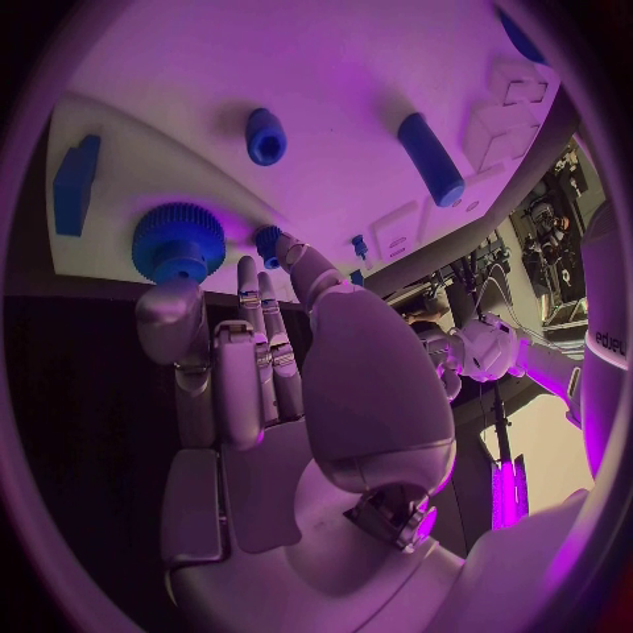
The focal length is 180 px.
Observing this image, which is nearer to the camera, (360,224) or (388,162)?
(388,162)

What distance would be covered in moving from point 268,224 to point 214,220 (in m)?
0.039

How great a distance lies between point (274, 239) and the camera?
0.386 ft

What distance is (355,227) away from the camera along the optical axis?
6.36 inches

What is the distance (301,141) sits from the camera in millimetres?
62

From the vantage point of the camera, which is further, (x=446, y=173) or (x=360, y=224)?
(x=360, y=224)

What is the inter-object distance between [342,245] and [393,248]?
8.4 cm

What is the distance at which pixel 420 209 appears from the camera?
153 mm

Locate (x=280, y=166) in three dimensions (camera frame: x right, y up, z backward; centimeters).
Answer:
(-1.4, 5.5, -7.0)

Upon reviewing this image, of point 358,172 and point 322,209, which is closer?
point 358,172

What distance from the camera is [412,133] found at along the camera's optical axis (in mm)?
59

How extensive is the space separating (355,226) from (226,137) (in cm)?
13.3

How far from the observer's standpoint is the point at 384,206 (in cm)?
13.9

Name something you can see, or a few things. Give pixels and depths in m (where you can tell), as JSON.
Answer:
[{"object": "blue gear", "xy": [178, 240], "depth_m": 0.080}, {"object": "long blue cylinder", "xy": [433, 158], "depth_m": 0.055}, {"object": "board", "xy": [330, 67]}, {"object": "blue block", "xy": [74, 185]}, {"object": "short blue cylinder", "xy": [264, 136], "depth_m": 0.043}, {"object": "small blue peg", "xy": [269, 238], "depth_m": 0.118}]

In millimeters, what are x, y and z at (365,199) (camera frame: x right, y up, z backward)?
(42, 71, -122)

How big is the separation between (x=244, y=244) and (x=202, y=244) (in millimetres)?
39

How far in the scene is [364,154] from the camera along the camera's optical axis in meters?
0.077

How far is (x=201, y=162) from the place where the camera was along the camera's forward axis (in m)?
0.060
